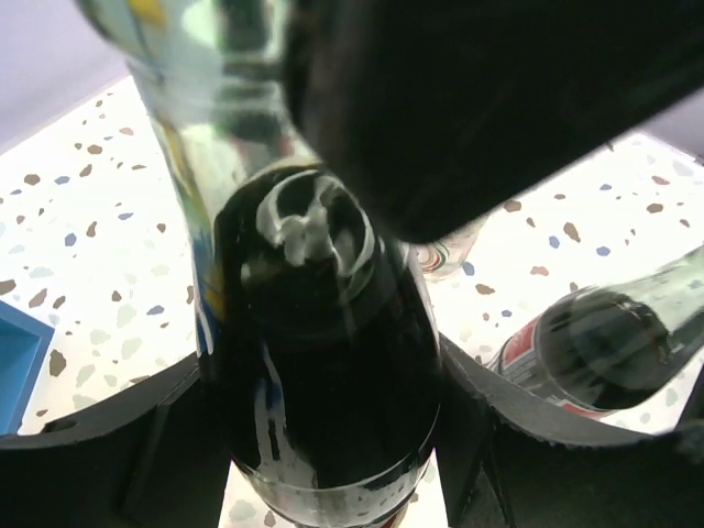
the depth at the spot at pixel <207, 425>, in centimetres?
10.5 cm.
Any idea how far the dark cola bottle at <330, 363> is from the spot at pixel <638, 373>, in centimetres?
16.1 cm.
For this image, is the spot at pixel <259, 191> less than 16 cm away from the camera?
Yes.
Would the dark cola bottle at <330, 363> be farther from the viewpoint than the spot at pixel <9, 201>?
No.
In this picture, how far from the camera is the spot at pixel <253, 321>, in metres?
0.077 m.
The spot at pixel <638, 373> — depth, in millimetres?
180 mm.
